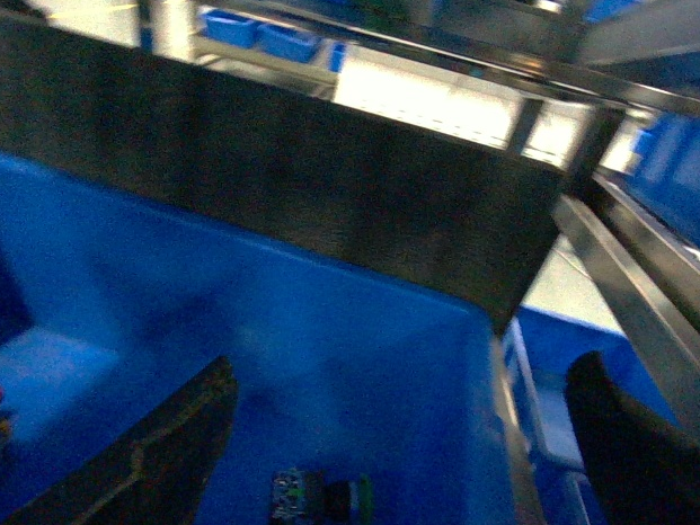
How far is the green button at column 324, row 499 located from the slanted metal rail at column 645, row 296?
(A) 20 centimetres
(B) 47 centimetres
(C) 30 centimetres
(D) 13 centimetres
(C) 30 centimetres
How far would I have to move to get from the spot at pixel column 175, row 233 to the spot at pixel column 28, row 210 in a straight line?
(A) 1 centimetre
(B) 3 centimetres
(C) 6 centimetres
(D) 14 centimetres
(D) 14 centimetres
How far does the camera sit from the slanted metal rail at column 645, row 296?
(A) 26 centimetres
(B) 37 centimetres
(B) 37 centimetres
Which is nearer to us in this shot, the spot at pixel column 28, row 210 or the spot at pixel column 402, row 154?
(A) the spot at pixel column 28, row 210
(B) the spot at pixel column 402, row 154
(B) the spot at pixel column 402, row 154
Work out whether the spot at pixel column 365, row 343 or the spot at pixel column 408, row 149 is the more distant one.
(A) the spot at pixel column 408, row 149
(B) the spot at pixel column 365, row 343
(B) the spot at pixel column 365, row 343
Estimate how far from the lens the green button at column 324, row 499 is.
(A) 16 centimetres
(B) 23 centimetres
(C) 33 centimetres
(C) 33 centimetres
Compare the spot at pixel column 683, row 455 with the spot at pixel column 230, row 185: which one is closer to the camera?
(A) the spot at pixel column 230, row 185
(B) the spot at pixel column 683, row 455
(B) the spot at pixel column 683, row 455
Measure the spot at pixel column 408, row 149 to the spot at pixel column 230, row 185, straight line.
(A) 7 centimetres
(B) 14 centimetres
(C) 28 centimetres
(B) 14 centimetres
